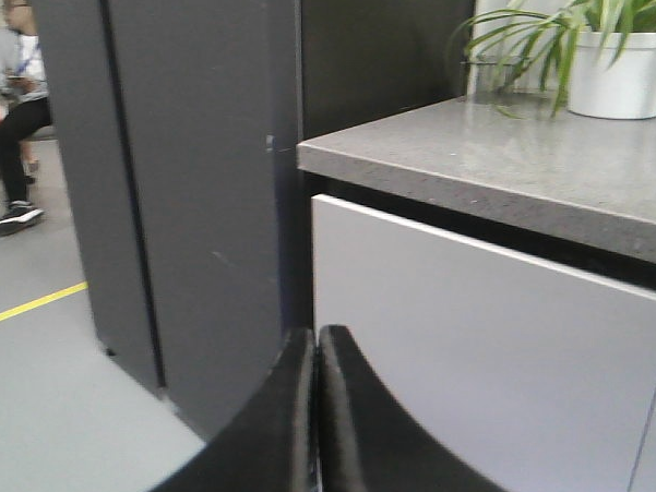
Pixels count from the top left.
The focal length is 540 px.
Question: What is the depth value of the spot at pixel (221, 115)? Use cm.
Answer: 90.8 centimetres

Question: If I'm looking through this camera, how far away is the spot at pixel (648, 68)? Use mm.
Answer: 826 millimetres

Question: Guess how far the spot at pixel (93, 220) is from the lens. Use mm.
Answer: 1438 millimetres

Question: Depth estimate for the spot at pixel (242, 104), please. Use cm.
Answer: 85.7 centimetres

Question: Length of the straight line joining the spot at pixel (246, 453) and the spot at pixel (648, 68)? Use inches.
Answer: 37.5 inches

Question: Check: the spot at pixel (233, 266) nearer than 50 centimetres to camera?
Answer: No

